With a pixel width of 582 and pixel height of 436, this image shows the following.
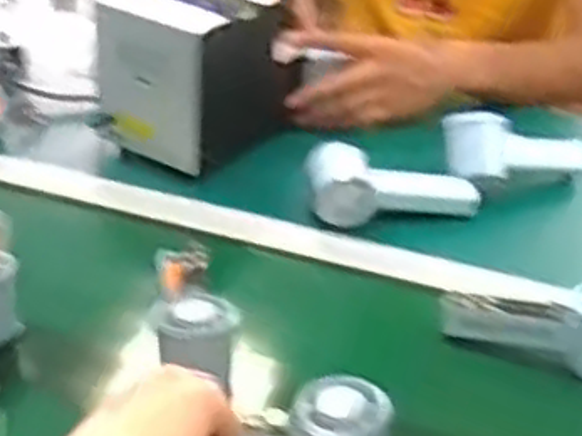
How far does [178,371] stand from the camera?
593mm

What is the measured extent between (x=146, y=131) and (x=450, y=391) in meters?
0.400

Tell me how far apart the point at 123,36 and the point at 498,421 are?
0.519 metres

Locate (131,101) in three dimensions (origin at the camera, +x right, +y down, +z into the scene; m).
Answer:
(-0.152, -0.110, 0.996)

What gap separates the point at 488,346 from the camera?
0.792m

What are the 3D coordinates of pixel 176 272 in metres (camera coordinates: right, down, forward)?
(-0.089, 0.043, 0.790)

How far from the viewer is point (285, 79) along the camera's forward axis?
41.77 inches

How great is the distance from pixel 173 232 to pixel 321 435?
0.324 metres

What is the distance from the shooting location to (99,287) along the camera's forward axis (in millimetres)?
884

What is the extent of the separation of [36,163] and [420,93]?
1.307 feet

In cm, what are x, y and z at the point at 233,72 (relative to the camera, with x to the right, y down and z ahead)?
(-5.3, -13.4, 97.4)

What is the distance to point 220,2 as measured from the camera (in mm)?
1019

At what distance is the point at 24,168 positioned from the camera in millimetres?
1014

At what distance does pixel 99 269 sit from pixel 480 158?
360 mm

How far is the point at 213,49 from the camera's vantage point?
3.049ft

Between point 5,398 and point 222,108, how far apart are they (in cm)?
37.0

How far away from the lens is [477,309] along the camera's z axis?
785 millimetres

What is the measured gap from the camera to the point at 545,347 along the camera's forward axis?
76.5cm
